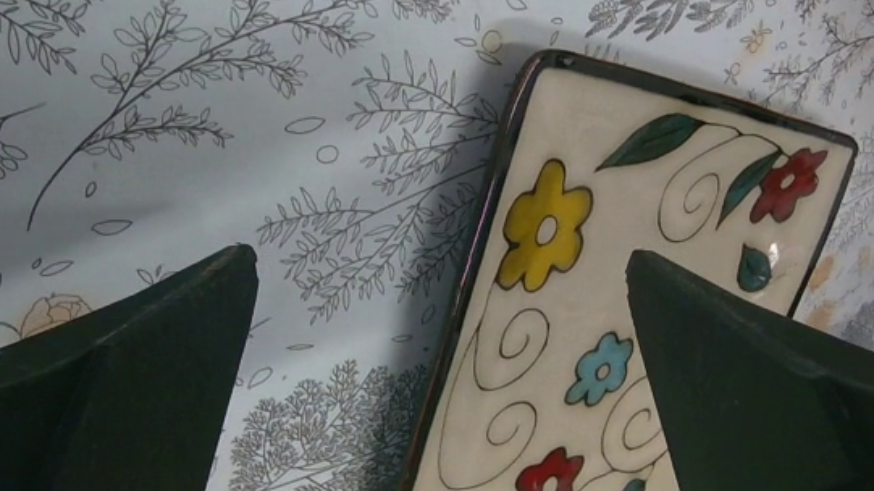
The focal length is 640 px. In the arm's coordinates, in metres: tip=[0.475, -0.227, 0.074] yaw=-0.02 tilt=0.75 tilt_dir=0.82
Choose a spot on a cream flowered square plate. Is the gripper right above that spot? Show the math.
Cream flowered square plate: pixel (540, 461)
Where the gripper would land: (351, 194)
Gap right in the picture ≈ 0.077 m
Gap up in the picture ≈ -0.132 m
Picture right, in the arm's axes = (cos(yaw), sin(yaw)) = (cos(-0.02), sin(-0.02)) = (1.000, -0.020)
Picture up, in the arm's axes = (-sin(yaw), cos(yaw)) = (0.020, 1.000)
Move = gap right × picture right + gap up × picture up = 0.077 × (1.000, -0.020) + (-0.132) × (0.020, 1.000) = (0.074, -0.134) m
Goal = tip + move = (0.475, -0.227) + (0.074, -0.134) = (0.549, -0.361) m
Distance to move = √(0.074² + (-0.134)²) = 0.153 m
Lined up (within 0.02 m)? 0.153 ≥ 0.02, so no
